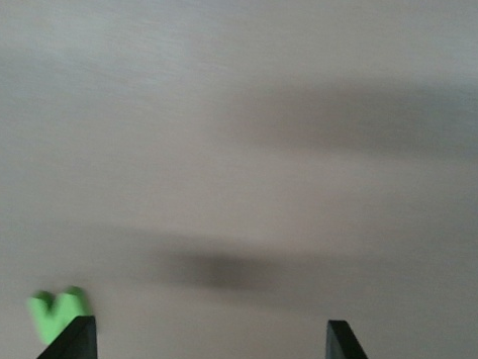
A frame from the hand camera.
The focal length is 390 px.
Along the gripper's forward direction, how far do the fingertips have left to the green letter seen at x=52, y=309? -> 6.7 cm
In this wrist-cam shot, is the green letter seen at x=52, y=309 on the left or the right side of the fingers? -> left
